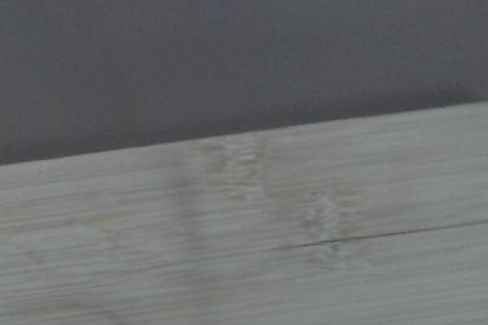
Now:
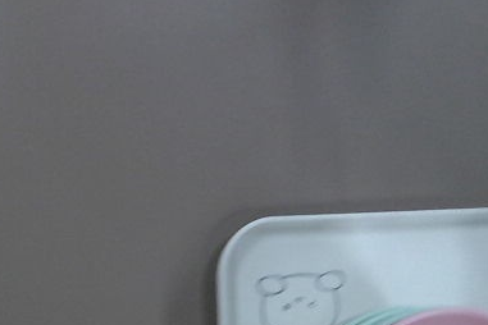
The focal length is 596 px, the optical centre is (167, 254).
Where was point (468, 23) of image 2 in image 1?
out of view
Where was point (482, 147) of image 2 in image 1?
out of view
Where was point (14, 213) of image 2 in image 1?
out of view
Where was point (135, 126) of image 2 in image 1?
out of view
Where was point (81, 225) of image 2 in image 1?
out of view
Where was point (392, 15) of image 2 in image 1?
out of view
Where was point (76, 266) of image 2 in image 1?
out of view
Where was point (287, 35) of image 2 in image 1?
out of view
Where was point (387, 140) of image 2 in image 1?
out of view
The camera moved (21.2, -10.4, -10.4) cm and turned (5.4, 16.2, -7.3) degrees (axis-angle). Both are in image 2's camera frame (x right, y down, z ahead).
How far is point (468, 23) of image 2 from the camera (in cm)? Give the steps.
In image 1: out of view, so can't triangulate
Estimated depth ≈ 45.1 cm
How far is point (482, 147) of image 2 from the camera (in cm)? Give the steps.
In image 1: out of view, so can't triangulate
Estimated depth ≈ 44.7 cm
